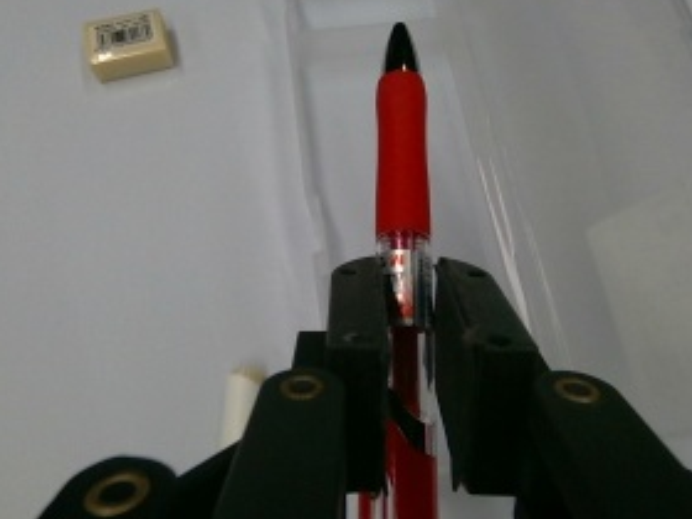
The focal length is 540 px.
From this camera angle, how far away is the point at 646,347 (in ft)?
0.473

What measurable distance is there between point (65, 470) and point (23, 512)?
0.055 ft

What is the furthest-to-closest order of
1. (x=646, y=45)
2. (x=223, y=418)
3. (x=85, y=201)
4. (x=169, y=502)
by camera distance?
(x=646, y=45), (x=85, y=201), (x=223, y=418), (x=169, y=502)

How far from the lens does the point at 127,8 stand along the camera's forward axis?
0.245m

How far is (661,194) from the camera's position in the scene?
5.69 inches

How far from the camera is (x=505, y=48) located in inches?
9.29

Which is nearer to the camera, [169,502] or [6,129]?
[169,502]

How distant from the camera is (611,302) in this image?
0.154 meters

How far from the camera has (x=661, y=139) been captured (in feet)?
0.718

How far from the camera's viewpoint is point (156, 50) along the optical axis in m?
0.223

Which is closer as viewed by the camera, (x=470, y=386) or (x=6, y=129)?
(x=470, y=386)

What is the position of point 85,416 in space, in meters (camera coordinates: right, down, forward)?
(-0.088, 0.053, 0.181)

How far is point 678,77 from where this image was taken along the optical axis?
230 millimetres

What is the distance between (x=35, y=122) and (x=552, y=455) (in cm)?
23.6

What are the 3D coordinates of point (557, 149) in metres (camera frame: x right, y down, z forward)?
(0.086, -0.045, 0.217)

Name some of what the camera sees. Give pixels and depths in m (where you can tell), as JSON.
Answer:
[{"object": "clear plastic case", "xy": [572, 213]}, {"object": "eraser", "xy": [124, 40], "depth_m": 0.222}, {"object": "red pen", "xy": [401, 161], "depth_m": 0.100}]

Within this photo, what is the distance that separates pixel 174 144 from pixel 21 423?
0.380 ft

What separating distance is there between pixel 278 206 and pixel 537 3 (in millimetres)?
155
